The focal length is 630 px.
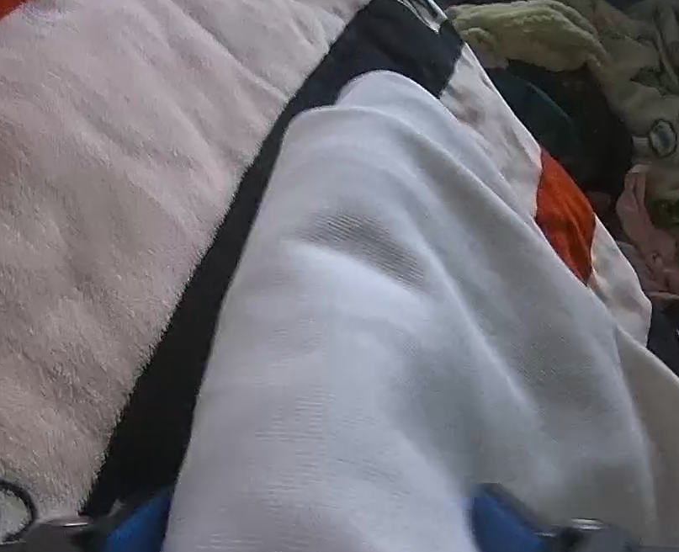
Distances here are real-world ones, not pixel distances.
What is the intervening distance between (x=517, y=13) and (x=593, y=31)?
0.222m

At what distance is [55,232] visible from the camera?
18.4 centimetres

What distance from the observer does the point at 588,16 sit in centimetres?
128.9

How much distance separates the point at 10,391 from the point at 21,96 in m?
0.108

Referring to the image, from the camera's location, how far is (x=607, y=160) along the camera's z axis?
1253mm

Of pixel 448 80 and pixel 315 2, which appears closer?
pixel 315 2

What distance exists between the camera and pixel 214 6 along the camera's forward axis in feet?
1.054

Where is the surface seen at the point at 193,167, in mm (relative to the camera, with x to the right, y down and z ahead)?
(-56, -43, 242)

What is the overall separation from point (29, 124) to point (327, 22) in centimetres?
26.8

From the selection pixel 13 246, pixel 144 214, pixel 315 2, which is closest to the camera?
pixel 13 246

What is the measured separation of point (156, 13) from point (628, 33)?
135.2cm

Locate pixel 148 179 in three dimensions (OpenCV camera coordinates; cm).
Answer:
(-6.9, -3.6, 22.2)

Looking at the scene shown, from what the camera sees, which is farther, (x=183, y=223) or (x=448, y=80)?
(x=448, y=80)

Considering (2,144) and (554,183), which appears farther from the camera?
(554,183)

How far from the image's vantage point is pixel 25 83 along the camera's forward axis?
201 mm

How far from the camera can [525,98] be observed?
1.177 metres

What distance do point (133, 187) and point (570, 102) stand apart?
1185mm

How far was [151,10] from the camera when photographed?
28.1 centimetres

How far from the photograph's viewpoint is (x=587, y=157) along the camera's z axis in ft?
4.104

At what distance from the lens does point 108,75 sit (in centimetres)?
23.4

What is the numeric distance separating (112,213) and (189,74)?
0.100 meters

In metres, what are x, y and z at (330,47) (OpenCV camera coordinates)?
(-0.005, -0.149, 0.395)

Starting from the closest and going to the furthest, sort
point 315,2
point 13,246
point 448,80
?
point 13,246, point 315,2, point 448,80
